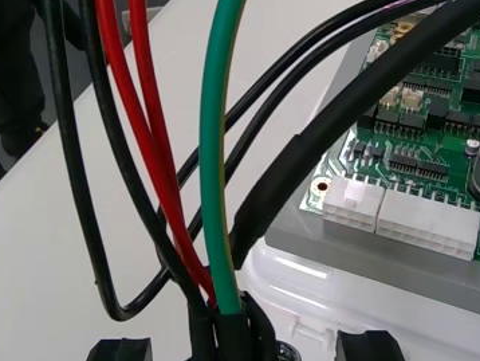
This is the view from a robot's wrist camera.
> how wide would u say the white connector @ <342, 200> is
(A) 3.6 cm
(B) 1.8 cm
(B)
